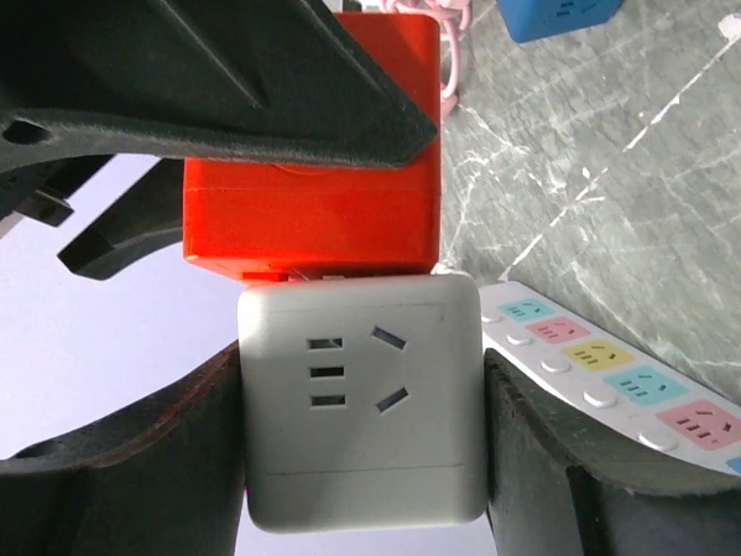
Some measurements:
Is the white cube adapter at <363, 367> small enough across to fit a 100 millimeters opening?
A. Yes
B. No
A
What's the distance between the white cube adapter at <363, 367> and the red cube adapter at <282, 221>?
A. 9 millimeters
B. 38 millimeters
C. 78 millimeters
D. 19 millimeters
B
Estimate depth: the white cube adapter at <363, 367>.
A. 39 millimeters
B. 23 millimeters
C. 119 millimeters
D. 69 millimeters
C
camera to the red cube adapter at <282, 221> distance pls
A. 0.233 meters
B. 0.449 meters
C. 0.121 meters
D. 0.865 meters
C
